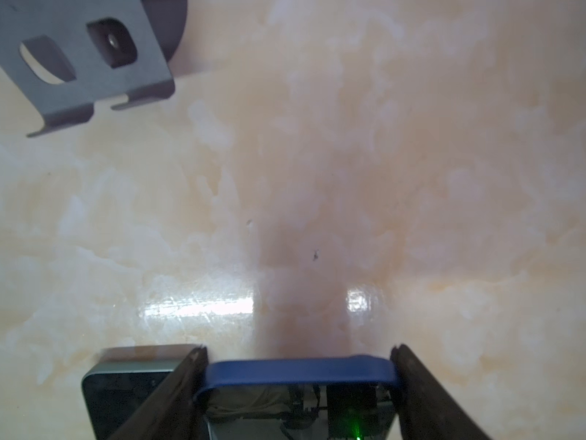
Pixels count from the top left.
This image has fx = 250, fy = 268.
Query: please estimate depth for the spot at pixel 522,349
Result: 14.0 cm
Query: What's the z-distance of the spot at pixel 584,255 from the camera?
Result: 12.8 cm
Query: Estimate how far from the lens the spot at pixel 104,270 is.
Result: 13.8 cm
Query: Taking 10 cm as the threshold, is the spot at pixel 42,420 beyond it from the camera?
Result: yep
